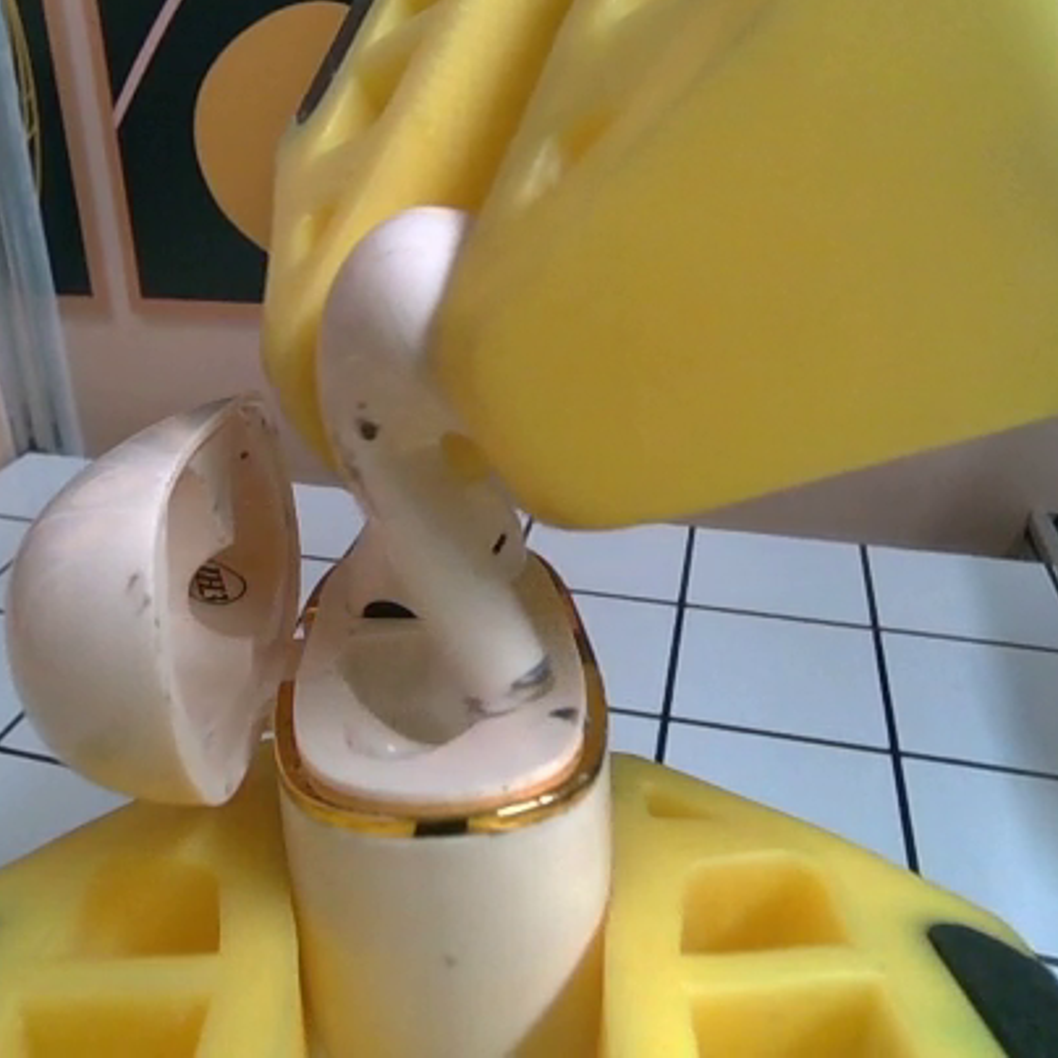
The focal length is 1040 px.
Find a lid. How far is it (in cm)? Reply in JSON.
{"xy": [155, 574], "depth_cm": 5.9}
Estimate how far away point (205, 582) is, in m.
0.077
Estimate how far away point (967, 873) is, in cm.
39.3
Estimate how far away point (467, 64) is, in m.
0.077
